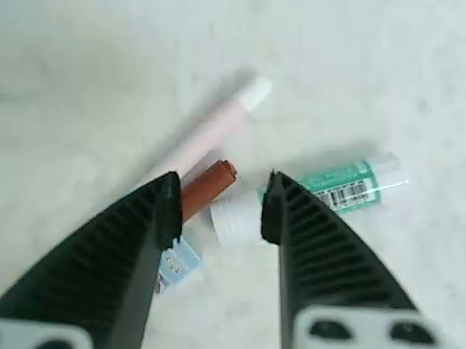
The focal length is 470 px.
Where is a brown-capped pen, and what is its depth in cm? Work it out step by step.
Position in the image: (205, 185)
Edge pixels: (196, 176), (213, 200)
Apparent size = √((213 - 196)² + (200 - 176)²) = 29 px
True size ≈ 1.4 cm
Depth = focal length × true size / apparent size = 470 × 1.4 / 29 = 22.7 cm
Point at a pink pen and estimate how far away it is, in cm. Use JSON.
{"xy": [213, 122], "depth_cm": 23.3}
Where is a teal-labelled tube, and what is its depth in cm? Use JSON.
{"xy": [344, 183], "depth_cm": 21.3}
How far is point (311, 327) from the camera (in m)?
0.08
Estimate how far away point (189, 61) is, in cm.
23.2
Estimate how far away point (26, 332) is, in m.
0.07
